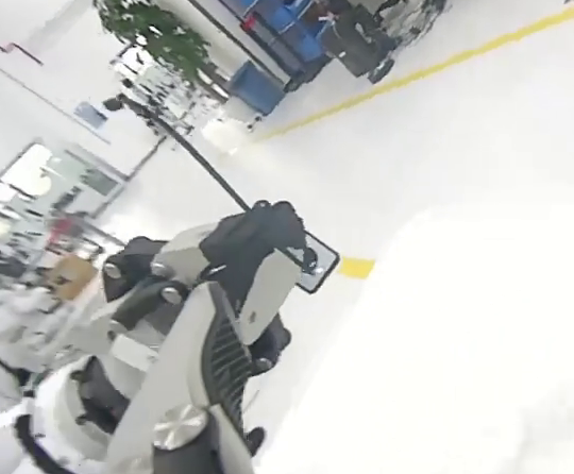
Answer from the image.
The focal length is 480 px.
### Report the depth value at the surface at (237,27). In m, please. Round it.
5.53 meters

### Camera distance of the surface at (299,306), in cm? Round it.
249 centimeters

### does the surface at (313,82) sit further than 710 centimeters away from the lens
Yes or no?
No

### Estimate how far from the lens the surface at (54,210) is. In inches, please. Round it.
261 inches

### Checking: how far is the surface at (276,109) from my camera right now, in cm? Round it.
574 centimeters

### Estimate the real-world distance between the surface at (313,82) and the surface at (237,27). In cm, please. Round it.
96 centimeters

